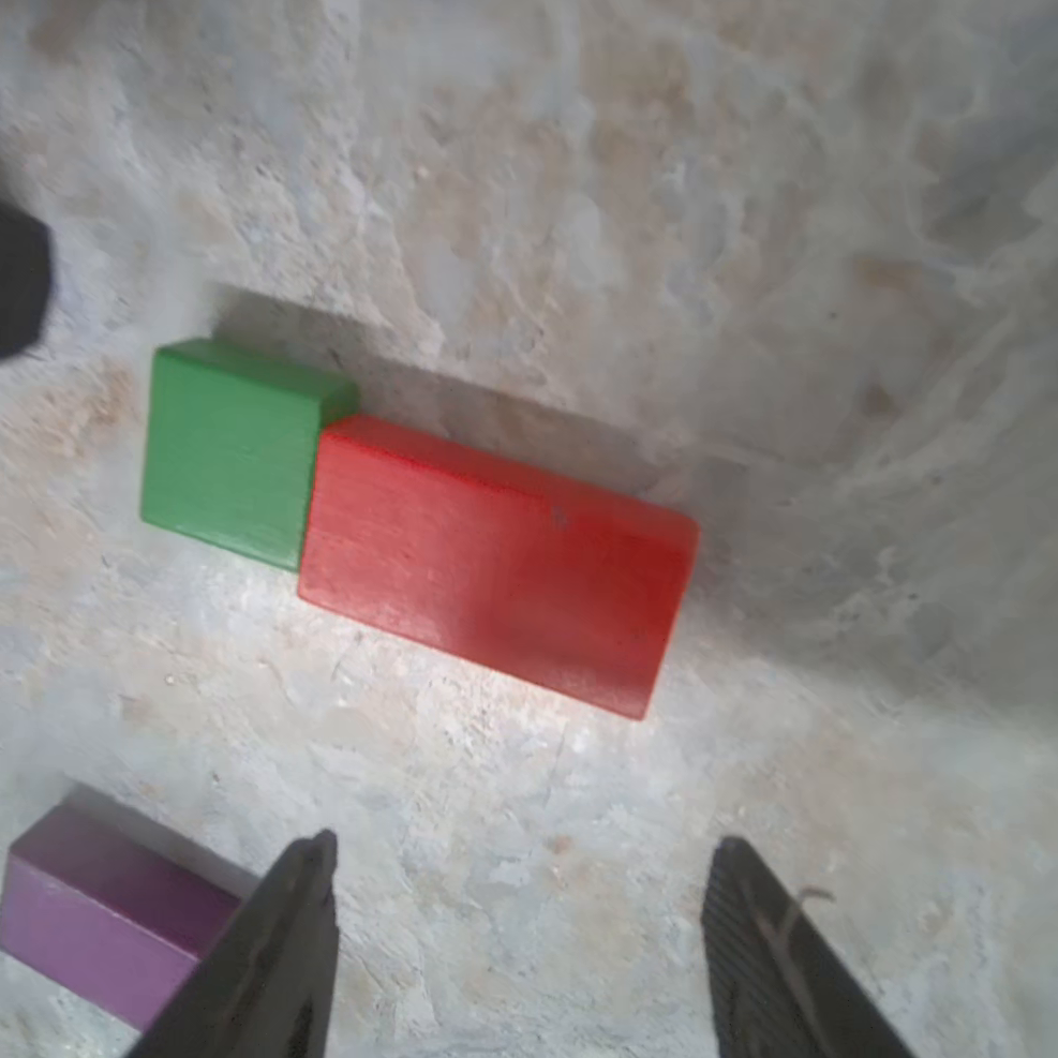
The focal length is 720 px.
- Can you estimate how wide the green square block @ <233, 451> actually is?
(A) 0.03 meters (B) 0.06 meters (C) 0.10 meters
- A
- How far from the green square block @ <233, 451> is the longer red block @ <494, 561>?
(A) 0.20 meters (B) 0.05 meters (C) 0.02 meters (D) 0.10 meters
- B
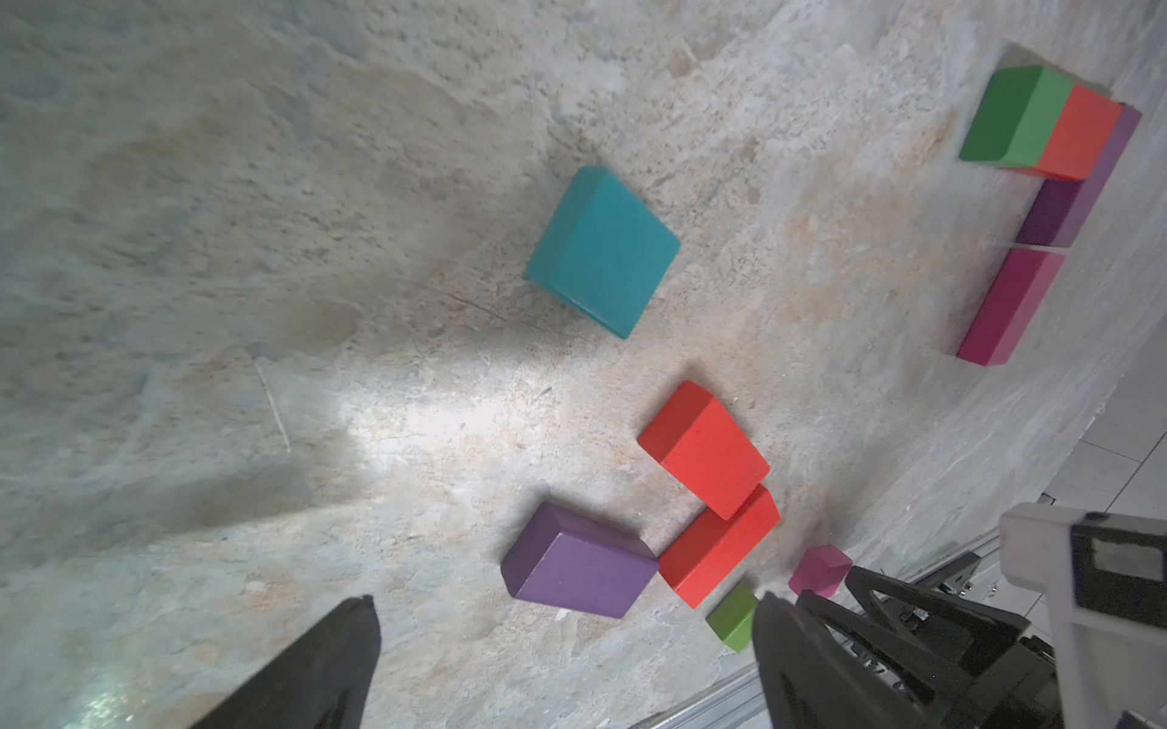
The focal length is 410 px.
- Can you estimate how wide the teal block actually is?
(A) 0.06 meters (B) 0.03 meters
- B
